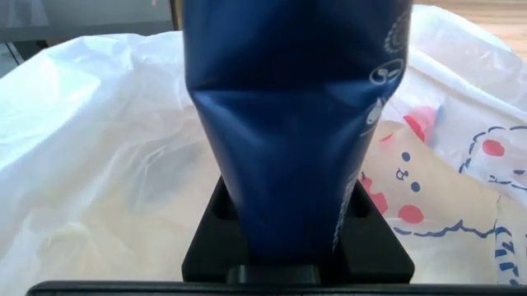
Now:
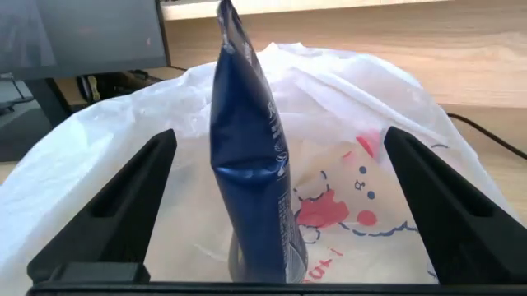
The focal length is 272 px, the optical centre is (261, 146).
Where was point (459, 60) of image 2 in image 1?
[512, 36]
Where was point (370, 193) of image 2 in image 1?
[414, 185]
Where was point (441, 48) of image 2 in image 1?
[493, 21]
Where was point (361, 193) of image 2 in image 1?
[403, 184]
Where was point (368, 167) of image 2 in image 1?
[412, 153]
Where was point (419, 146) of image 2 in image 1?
on the gripper
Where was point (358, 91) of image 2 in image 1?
[417, 56]
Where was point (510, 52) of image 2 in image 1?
out of view
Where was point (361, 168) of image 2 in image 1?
[404, 155]
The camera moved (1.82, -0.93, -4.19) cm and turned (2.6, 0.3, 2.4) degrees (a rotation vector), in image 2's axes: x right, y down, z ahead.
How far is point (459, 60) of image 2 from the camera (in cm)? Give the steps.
Same point in image 1: (512, 36)
Lens distortion: small
Corrected for the turn = (512, 36) rotated by (-2.6, -0.3, -2.4) degrees = (500, 41)
Disparity in x = 500 − 459 = 41 px
Pixels from centre = 500 − 261 = 239 px
Depth = (focal length × move right − pixels from centre × move ahead) ÷ disparity = (272 × 1.82 − 239 × (-4.19)) ÷ 41 = (495.04 − (-1001.41)) ÷ 41 = 1496.45 ÷ 41 = 36.5 cm
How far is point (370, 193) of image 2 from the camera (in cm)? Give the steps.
Same point in image 1: (414, 185)
Lens distortion: small
Corrected for the turn = (414, 185) rotated by (-2.6, -0.3, -2.4) degrees = (415, 191)
Disparity in x = 415 − 370 = 45 px
Pixels from centre = 415 − 261 = 154 px
Depth = (focal length × move right − pixels from centre × move ahead) ÷ disparity = (272 × 1.82 − 154 × (-4.19)) ÷ 45 = (495.04 − (-645.26)) ÷ 45 = 1140.3 ÷ 45 = 25.3 cm
